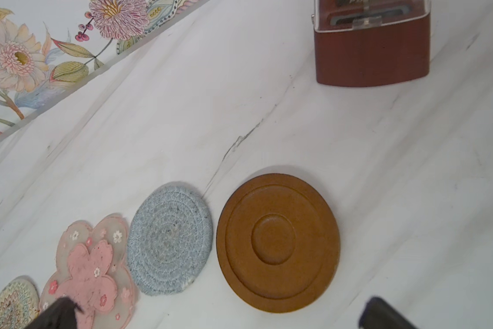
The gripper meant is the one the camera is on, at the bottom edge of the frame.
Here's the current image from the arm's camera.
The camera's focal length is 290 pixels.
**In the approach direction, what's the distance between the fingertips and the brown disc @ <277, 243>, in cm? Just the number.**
12.9

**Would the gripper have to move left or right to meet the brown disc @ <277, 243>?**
right

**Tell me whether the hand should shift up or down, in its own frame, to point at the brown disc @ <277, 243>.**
down

